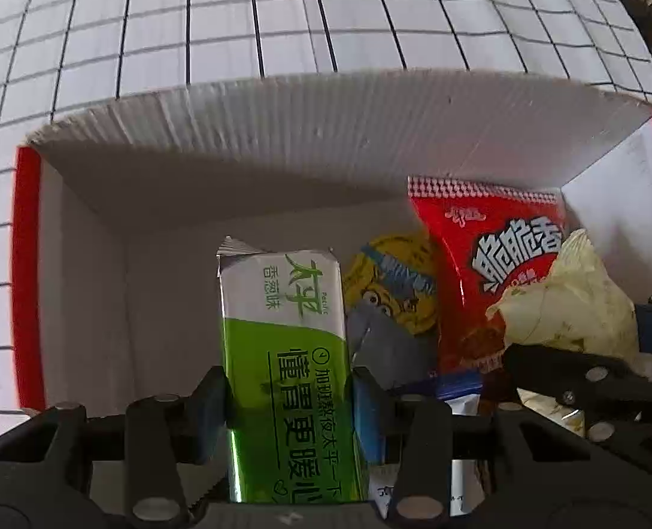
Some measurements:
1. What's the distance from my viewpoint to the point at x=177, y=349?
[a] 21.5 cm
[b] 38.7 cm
a
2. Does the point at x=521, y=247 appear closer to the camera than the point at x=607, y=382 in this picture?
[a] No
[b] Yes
a
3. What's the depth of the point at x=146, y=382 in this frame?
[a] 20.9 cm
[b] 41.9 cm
a
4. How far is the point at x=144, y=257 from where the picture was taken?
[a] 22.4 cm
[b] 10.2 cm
a
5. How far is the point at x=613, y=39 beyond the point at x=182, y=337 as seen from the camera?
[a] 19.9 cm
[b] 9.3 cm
b
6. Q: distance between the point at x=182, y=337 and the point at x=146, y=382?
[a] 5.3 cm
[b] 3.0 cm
b
